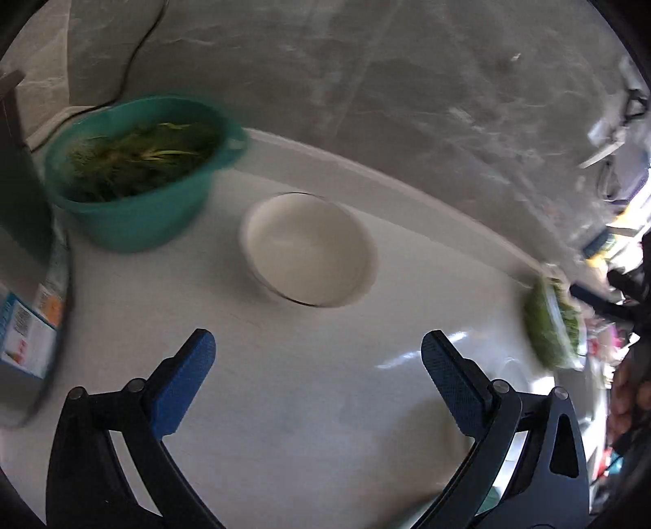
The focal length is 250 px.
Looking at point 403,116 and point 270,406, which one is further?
point 403,116

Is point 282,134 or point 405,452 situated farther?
point 282,134

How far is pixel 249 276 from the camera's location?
0.183 m

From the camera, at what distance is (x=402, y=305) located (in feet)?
0.710

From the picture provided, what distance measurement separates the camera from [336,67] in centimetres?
17.0

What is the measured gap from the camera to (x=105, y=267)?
142 millimetres

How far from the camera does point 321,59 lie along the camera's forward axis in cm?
16.4

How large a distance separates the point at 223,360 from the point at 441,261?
0.249m

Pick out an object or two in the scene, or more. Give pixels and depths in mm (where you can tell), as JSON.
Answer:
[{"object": "printed carton", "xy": [29, 326]}, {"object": "pale countertop", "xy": [285, 407], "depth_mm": 142}, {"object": "white bowl", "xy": [309, 248], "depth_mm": 215}]

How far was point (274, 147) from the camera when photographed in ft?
0.768

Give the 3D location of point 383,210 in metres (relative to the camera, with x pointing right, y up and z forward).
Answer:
(0.073, 0.063, 0.271)

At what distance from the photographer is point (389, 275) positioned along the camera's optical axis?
230 millimetres

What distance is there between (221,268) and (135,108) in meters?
0.194

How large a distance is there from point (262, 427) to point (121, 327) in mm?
117

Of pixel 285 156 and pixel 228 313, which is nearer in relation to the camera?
pixel 228 313

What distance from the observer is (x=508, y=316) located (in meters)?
0.266

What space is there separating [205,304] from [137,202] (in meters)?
0.084

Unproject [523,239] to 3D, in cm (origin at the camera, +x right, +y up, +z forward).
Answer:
(32.0, 4.2, 29.5)
